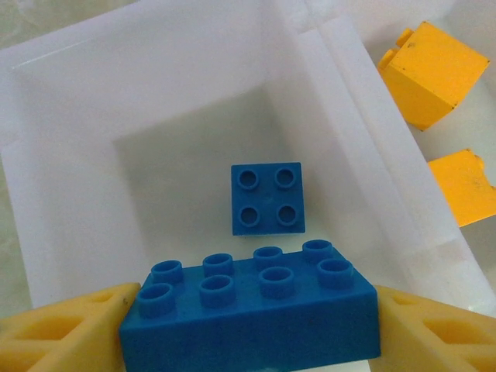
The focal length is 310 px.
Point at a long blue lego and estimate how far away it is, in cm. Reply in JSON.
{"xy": [252, 310], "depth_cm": 7.3}
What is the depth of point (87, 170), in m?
0.14
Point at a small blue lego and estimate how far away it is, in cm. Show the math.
Pixel: (267, 198)
Edges: (232, 200), (303, 197)
Apparent size = √((303 − 232)² + (200 − 197)²) = 71 px
Physical size ≈ 3.1 cm
Distance = focal length × physical size / apparent size = 310 × 3.1 / 71 = 13.5 cm
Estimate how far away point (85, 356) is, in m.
0.06
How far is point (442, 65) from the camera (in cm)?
14.8
